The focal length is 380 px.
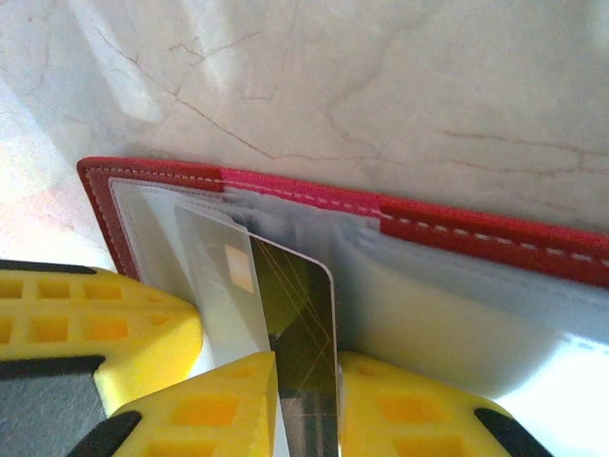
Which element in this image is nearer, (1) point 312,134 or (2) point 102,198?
(1) point 312,134

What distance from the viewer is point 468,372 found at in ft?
0.23

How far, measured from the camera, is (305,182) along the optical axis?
76mm

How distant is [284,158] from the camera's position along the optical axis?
7.8cm

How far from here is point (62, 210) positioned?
16.8 cm

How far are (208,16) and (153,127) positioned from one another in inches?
1.46

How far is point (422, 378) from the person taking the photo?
0.07m

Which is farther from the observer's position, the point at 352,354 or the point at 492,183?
the point at 352,354

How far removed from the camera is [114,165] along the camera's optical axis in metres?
0.11

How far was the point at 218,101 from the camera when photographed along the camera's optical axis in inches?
3.20

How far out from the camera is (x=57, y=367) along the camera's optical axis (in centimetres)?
7.8

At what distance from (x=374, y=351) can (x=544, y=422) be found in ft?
0.11

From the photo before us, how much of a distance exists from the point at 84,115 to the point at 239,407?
0.339 ft

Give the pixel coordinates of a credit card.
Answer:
(301, 313)

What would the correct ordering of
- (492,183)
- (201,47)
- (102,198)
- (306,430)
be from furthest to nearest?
(102,198) → (306,430) → (201,47) → (492,183)

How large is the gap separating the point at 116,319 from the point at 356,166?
0.08m

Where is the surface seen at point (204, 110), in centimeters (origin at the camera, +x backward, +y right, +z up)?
(-8.5, -2.2, 2.7)

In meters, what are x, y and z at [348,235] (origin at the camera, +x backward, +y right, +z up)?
(-0.071, 0.009, -0.001)
